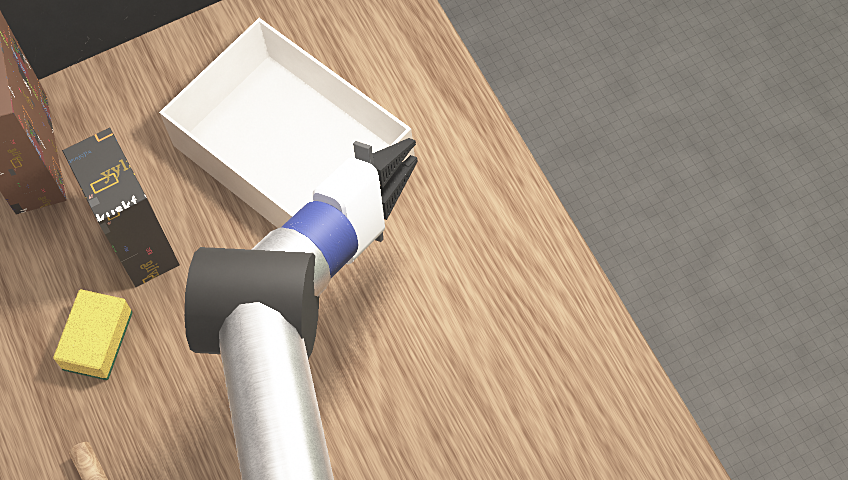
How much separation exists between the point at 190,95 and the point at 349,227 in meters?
0.446

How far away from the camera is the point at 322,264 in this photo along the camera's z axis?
4.588 ft

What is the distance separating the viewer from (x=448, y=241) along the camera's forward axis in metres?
1.755

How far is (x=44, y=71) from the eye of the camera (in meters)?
2.023

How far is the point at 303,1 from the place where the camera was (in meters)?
1.918

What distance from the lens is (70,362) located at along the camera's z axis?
65.95 inches

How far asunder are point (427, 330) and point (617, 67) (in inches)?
47.50

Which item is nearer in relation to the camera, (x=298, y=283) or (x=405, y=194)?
(x=298, y=283)

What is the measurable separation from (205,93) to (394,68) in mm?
240

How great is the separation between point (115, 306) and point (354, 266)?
0.281m

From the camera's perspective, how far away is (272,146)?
71.76 inches

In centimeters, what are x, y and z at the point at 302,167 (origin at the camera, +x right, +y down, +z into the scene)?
(-14.9, -8.9, 180.7)

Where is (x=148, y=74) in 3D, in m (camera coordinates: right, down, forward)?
(-0.352, -0.211, 1.883)

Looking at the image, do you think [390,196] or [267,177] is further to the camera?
[267,177]

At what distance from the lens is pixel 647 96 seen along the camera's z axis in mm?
2744

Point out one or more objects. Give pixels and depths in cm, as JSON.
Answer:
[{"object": "sponge", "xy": [93, 334], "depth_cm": 168.7}, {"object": "box", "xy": [121, 207], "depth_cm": 160.1}]

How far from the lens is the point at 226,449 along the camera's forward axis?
1.659 metres
